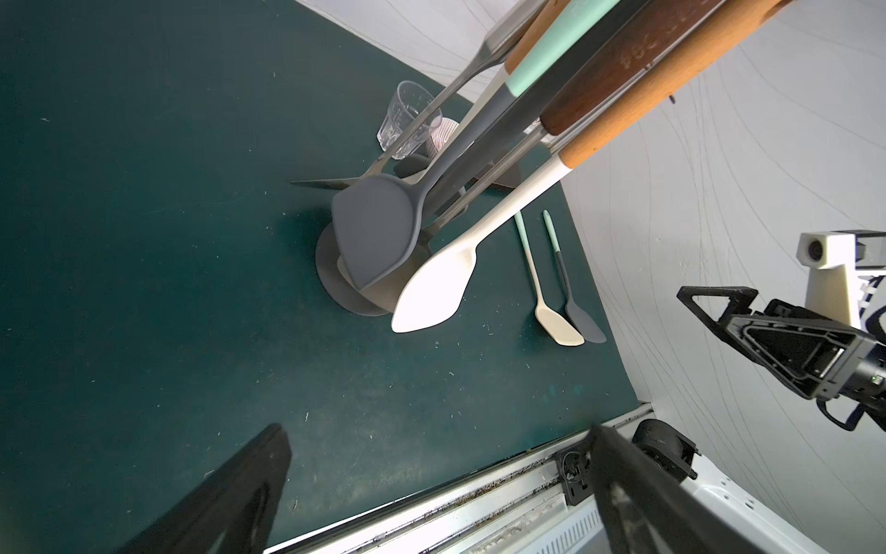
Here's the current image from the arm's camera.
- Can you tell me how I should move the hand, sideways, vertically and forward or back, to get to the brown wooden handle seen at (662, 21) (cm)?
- Right by 9.8 cm / up by 11.6 cm / forward by 10.2 cm.
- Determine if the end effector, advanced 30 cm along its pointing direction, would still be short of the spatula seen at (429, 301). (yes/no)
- No.
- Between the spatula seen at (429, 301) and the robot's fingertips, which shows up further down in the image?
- The robot's fingertips.
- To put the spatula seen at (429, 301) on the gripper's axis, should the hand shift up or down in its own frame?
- Down.
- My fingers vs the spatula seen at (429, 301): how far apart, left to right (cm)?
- Left by 0.9 cm.
